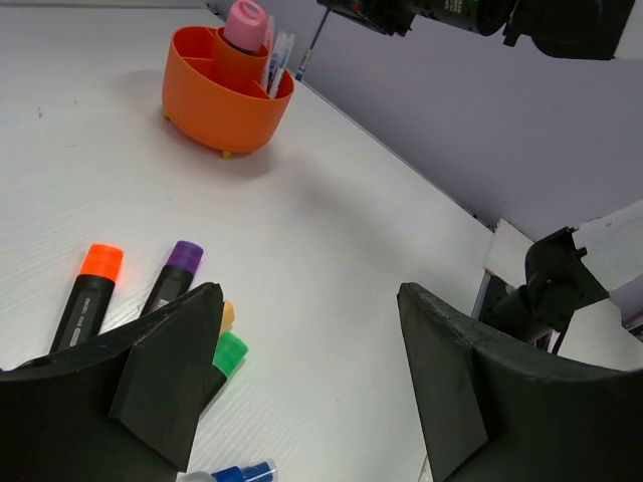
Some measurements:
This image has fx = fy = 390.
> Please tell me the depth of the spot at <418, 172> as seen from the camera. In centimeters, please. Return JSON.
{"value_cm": 72.9}
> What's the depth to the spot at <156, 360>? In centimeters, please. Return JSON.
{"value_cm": 9.2}
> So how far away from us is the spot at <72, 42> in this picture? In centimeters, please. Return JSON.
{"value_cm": 50.4}
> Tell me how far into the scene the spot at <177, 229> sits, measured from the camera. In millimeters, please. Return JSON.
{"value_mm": 386}
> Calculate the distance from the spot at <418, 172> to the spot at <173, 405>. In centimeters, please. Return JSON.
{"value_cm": 68.7}
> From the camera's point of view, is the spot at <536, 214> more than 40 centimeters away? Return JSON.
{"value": true}
